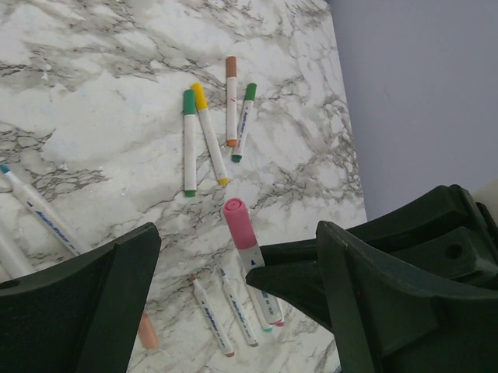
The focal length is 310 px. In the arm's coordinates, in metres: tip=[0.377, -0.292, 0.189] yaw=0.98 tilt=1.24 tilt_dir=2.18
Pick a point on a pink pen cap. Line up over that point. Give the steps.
Pink pen cap: at (236, 213)
Where the gripper would land: (98, 240)
Gap right in the image ~ 0.007 m
Gap up in the image ~ 0.009 m
Image right, in the arm's axes = (cos(yaw), sin(yaw)) = (cos(0.98), sin(0.98)) = (0.557, 0.830)
Image up, in the arm's axes = (-sin(yaw), cos(yaw)) = (-0.830, 0.557)
Move = gap right * image right + gap up * image up = 0.007 * (0.557, 0.830) + 0.009 * (-0.830, 0.557) = (-0.004, 0.011) m
Target = tip + move = (0.377, -0.292) + (-0.004, 0.011) = (0.373, -0.281) m
Distance to move = sqrt((-0.004)**2 + 0.011**2) = 0.012 m
Lined up before the move (within 0.02 m)? 0.012 < 0.02, so yes
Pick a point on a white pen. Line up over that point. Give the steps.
White pen: at (243, 322)
Where the gripper would land: (98, 240)
Gap right in the image ~ 0.176 m
Gap up in the image ~ -0.092 m
Image right, in the arm's axes = (cos(yaw), sin(yaw)) = (cos(0.98), sin(0.98)) = (0.557, 0.830)
Image up, in the arm's axes = (-sin(yaw), cos(yaw)) = (-0.830, 0.557)
Move = gap right * image right + gap up * image up = 0.176 * (0.557, 0.830) + (-0.092) * (-0.830, 0.557) = (0.174, 0.095) m
Target = tip + move = (0.377, -0.292) + (0.174, 0.095) = (0.551, -0.197) m
Distance to move = sqrt(0.174**2 + 0.095**2) = 0.198 m
Lined up before the move (within 0.02 m)? 0.198 >= 0.02, so no
